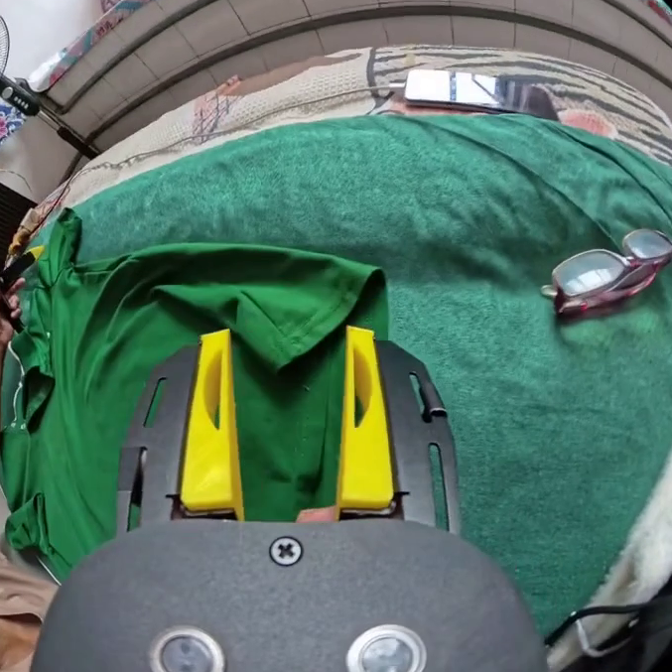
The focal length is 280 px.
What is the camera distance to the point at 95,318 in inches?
12.09

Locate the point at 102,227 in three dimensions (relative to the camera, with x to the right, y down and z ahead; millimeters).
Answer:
(-397, -193, 352)

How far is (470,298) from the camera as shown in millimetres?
214

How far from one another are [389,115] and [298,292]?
23.2 cm

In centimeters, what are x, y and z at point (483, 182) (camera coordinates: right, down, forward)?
(13.5, -13.4, 21.1)

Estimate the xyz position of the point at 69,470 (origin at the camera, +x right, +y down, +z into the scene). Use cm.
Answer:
(-40.0, 21.1, 26.8)

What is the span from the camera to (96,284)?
322mm

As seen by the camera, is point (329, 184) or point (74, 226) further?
point (74, 226)

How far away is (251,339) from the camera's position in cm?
21.9

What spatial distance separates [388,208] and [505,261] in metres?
0.109

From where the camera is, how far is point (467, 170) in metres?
0.217

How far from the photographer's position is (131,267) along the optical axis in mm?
277

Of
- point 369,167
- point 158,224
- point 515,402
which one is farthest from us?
point 158,224

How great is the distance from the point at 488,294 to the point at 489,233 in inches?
2.02

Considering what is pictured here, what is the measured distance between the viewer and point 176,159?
0.378m

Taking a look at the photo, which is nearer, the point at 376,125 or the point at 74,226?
the point at 376,125

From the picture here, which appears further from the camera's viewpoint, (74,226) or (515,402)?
(74,226)

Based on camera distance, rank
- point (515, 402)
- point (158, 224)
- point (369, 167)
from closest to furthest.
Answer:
point (515, 402) < point (369, 167) < point (158, 224)

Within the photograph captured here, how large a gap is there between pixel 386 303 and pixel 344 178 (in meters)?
0.131

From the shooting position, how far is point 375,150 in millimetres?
246

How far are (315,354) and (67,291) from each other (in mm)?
493

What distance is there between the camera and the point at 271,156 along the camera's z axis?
0.278 m

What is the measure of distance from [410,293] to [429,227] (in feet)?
0.194
